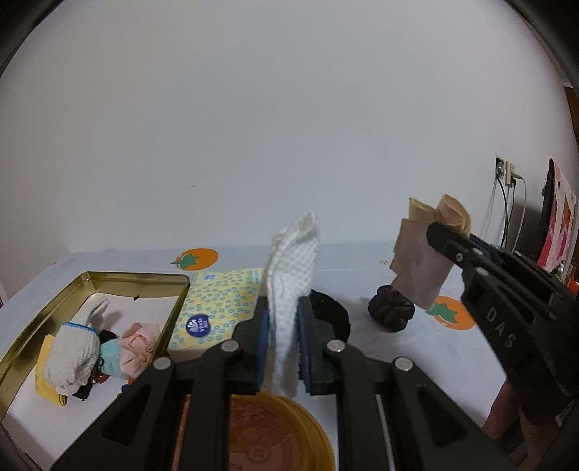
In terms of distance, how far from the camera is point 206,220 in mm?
425

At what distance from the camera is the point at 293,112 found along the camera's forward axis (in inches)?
14.21

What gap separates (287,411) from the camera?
97mm

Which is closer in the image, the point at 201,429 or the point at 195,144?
the point at 201,429

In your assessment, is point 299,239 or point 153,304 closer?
point 299,239

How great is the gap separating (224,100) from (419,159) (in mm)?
440

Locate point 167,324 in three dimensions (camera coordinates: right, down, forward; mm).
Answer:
(-95, 63, 156)

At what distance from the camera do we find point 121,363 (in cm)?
12.6

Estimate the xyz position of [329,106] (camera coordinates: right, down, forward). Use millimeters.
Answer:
(87, -271, 361)

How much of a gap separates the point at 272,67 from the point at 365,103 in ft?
0.65

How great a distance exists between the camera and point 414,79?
13.29 inches

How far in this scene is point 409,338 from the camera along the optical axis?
210mm

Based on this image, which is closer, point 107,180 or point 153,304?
point 153,304

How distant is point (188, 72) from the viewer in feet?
0.98

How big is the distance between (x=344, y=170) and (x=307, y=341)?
40.6 centimetres

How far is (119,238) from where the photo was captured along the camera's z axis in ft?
1.35

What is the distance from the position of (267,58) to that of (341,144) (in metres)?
0.23

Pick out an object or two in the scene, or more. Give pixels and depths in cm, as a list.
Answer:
- dark purple scrunchie [390, 311]: 21.8 cm
- white waffle-weave cloth [291, 275]: 11.7 cm
- round yellow lid [282, 434]: 8.3 cm
- gold tin [108, 279]: 23.1 cm
- yellow tissue pack [212, 307]: 18.1 cm
